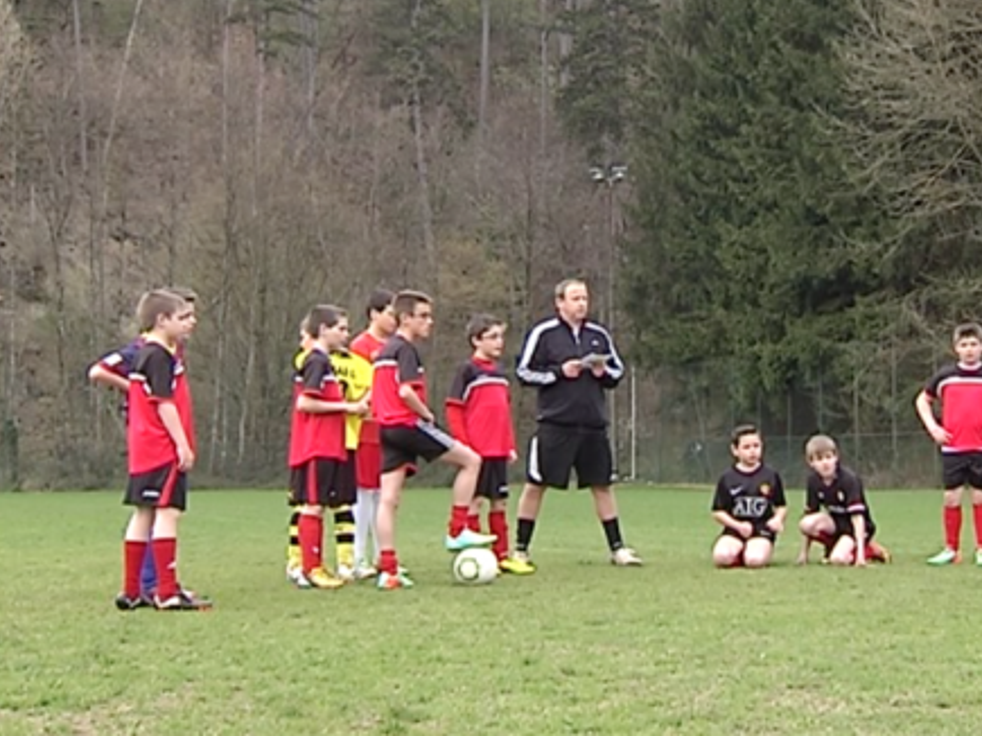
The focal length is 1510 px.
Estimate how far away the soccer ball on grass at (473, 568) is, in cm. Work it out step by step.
Opposite edges: (451, 570), (500, 570)
Actual size ≈ 30.2 cm
Size in the image = 500 - 451 = 49 px
Depth = focal length × actual size / size in the image = 1510 × 30.2 / 49 = 930.7 cm
